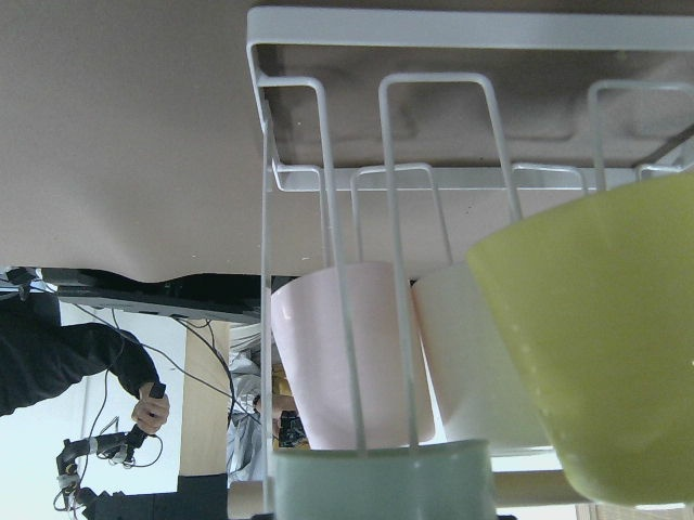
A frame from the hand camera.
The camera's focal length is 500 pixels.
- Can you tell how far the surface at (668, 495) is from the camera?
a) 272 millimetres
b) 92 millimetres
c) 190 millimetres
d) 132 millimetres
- d)
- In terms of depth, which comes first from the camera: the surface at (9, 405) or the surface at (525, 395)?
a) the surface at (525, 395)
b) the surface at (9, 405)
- a)
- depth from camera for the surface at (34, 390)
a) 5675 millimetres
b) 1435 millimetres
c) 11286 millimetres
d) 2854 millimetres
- b)
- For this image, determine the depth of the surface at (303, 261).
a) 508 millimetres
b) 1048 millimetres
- a)
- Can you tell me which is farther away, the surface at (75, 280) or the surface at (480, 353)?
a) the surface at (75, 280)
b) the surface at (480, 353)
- a)
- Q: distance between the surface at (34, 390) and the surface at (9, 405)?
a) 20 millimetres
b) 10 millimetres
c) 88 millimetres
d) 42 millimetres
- c)
